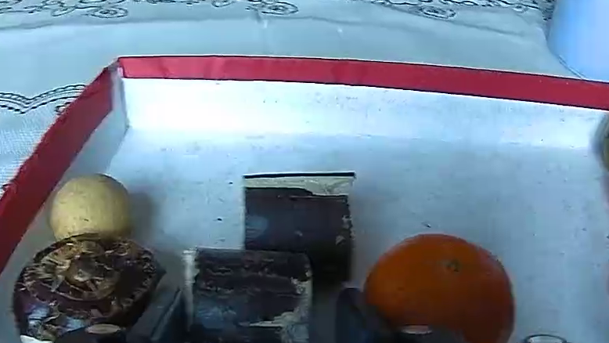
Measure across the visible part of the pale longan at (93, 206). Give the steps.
True size ~ 2.7 cm
Opposite edges: (49, 208), (131, 205)
Size in pixels = sqrt((131 - 49)**2 + (208 - 205)**2) = 82 px
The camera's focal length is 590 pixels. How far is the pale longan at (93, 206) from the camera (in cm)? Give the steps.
Distance = focal length * true size / size in pixels = 590 * 2.7 / 82 = 19.4 cm
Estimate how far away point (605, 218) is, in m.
0.208
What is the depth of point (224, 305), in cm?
13.1
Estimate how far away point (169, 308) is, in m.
0.124
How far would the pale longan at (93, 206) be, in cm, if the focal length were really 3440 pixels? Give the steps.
Distance = focal length * true size / size in pixels = 3440 * 2.7 / 82 = 113.3 cm
